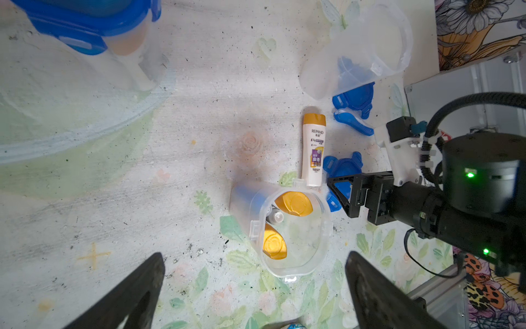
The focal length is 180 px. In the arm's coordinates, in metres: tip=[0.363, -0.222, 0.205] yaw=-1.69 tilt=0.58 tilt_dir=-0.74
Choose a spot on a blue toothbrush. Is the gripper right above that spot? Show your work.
Blue toothbrush: pixel (353, 122)
Spot straight below the gripper: (211, 194)
Gap right in the image: about 0.275 m
Gap up in the image: about 0.117 m
Image right, in the arm's axes = (cos(yaw), sin(yaw)) = (cos(-1.69), sin(-1.69)) = (-0.119, -0.993)
Image up, in the arm's axes = (-sin(yaw), cos(yaw)) = (0.993, -0.119)
Move = gap right * image right + gap up * image up = 0.275 * (-0.119, -0.993) + 0.117 * (0.993, -0.119) = (0.083, -0.287) m
Target = tip + move = (0.363, -0.222) + (0.083, -0.287) = (0.446, -0.509) m
Distance to move = sqrt(0.083^2 + (-0.287)^2) = 0.299 m
Lined up (within 0.02 m)? 0.299 >= 0.02, so no
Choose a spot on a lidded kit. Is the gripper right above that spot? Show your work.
Lidded kit: pixel (93, 25)
Spot straight below the gripper: (211, 194)
Gap right in the image: about -0.087 m
Gap up in the image: about 0.127 m
Image right, in the arm's axes = (cos(yaw), sin(yaw)) = (cos(-1.69), sin(-1.69)) = (-0.119, -0.993)
Image up, in the arm's axes = (-sin(yaw), cos(yaw)) = (0.993, -0.119)
Move = gap right * image right + gap up * image up = -0.087 * (-0.119, -0.993) + 0.127 * (0.993, -0.119) = (0.136, 0.071) m
Target = tip + move = (0.363, -0.222) + (0.136, 0.071) = (0.499, -0.151) m
Distance to move = sqrt(0.136^2 + 0.071^2) = 0.153 m
Lined up (within 0.02 m)? 0.153 >= 0.02, so no
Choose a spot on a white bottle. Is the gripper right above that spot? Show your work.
White bottle: pixel (313, 150)
Spot straight below the gripper: (211, 194)
Gap right in the image: about 0.169 m
Gap up in the image: about 0.063 m
Image right, in the arm's axes = (cos(yaw), sin(yaw)) = (cos(-1.69), sin(-1.69)) = (-0.119, -0.993)
Image up, in the arm's axes = (-sin(yaw), cos(yaw)) = (0.993, -0.119)
Move = gap right * image right + gap up * image up = 0.169 * (-0.119, -0.993) + 0.063 * (0.993, -0.119) = (0.042, -0.175) m
Target = tip + move = (0.363, -0.222) + (0.042, -0.175) = (0.405, -0.397) m
Distance to move = sqrt(0.042^2 + (-0.175)^2) = 0.180 m
Lined up (within 0.02 m)? 0.180 >= 0.02, so no
